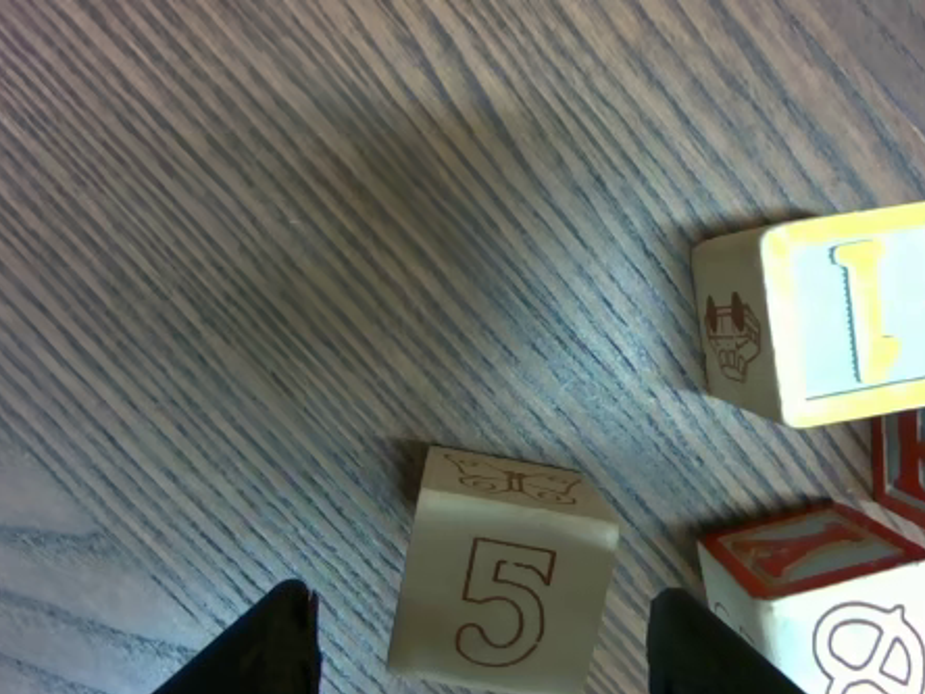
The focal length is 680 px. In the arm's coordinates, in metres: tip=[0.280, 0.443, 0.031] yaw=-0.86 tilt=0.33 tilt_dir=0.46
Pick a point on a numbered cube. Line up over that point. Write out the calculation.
Numbered cube: at (513, 544)
Where the gripper would land: (496, 609)
Error right in the image ≈ 0.003 m
Error up in the image ≈ 0.009 m
Image right, in the arm's axes = (cos(yaw), sin(yaw)) = (cos(-0.86), sin(-0.86)) = (0.652, -0.758)
Image up, in the arm's axes = (-sin(yaw), cos(yaw)) = (0.758, 0.652)
Move = error right × image right + error up × image up = 0.003 × (0.652, -0.758) + 0.009 × (0.758, 0.652) = (0.009, 0.004) m
Goal = tip + move = (0.280, 0.443) + (0.009, 0.004) = (0.289, 0.447) m
Distance to move = √(0.009² + 0.004²) = 0.010 m
Already lined up (within 0.02 m)? 0.010 < 0.02, so yes
